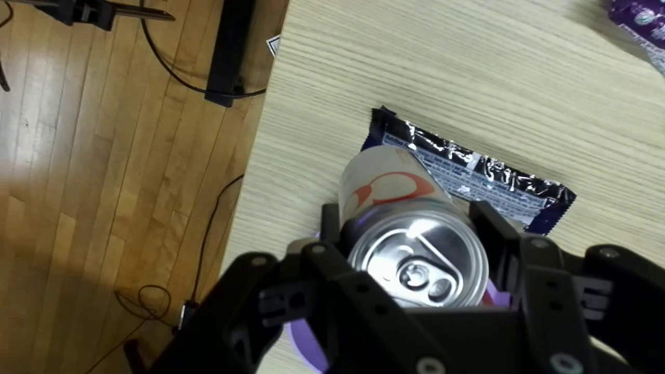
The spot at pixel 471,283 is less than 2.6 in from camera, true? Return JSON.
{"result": false}

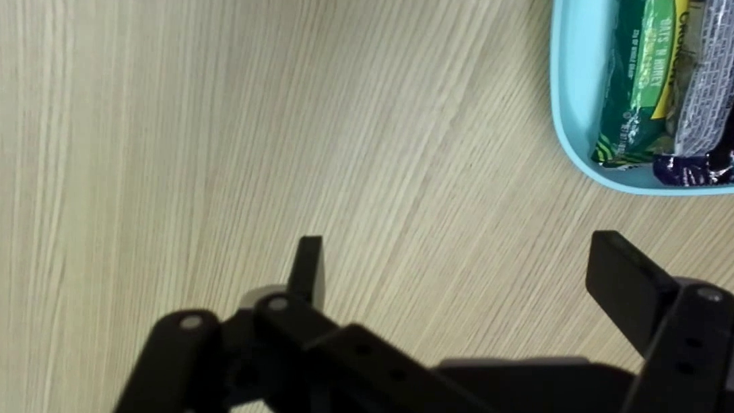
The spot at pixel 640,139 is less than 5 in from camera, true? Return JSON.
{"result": false}

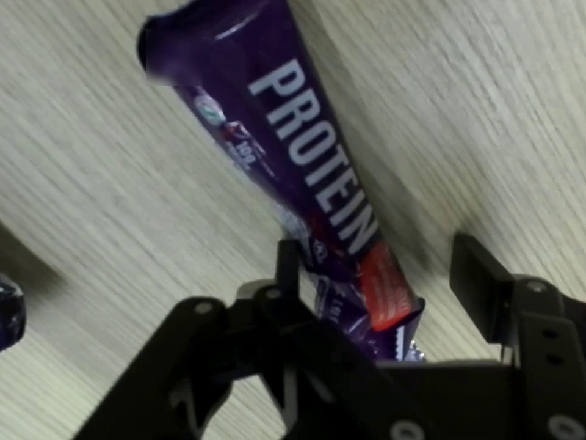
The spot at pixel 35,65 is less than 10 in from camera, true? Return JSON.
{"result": true}

